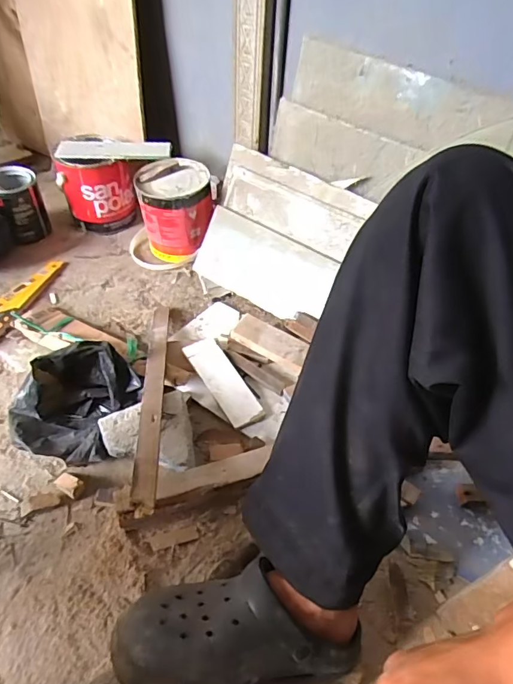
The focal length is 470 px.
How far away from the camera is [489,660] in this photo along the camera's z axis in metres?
0.257

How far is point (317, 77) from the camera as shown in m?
0.812

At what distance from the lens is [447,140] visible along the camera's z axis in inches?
30.11

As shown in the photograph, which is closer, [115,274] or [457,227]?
[457,227]

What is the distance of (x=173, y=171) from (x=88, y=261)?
0.262m

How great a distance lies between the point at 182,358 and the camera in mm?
819

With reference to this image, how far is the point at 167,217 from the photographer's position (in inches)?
37.62

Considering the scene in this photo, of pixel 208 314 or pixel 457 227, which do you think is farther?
pixel 208 314

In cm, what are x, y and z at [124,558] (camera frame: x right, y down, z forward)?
(-17.5, 28.8, 60.3)

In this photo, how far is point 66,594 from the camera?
0.572 metres

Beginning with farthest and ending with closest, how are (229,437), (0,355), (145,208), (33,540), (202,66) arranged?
(202,66) > (145,208) > (0,355) > (229,437) > (33,540)

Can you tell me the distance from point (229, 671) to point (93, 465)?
381 millimetres

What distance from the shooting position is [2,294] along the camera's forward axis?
954mm

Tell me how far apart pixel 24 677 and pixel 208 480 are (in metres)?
0.303

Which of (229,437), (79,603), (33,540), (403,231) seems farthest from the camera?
(229,437)

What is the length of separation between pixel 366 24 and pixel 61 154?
635mm

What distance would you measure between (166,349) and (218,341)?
3.67 inches

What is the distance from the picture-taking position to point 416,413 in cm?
37.2

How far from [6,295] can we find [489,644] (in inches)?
38.09

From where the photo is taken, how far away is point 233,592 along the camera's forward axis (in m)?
0.463

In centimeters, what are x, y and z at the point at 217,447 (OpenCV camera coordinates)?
(-6.0, 16.7, 71.8)

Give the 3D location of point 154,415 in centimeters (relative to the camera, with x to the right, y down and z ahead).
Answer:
(-14.3, 10.6, 65.8)

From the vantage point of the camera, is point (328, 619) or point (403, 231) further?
point (328, 619)
